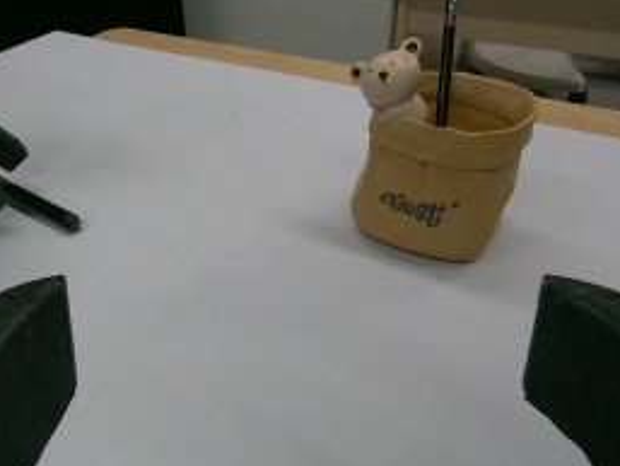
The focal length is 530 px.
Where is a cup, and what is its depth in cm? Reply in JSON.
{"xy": [435, 184], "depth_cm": 25.1}
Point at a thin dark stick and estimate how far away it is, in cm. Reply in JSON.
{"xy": [447, 71], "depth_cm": 27.2}
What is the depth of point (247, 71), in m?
0.512
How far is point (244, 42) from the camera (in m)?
1.689
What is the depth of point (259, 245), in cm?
30.4
